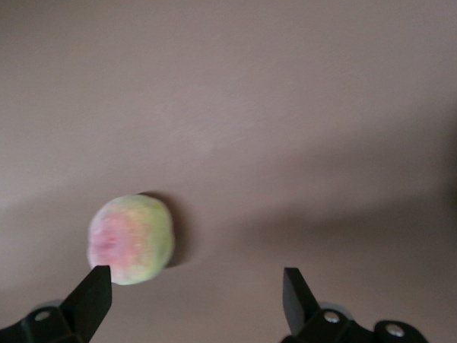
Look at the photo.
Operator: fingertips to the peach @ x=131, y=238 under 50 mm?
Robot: No.
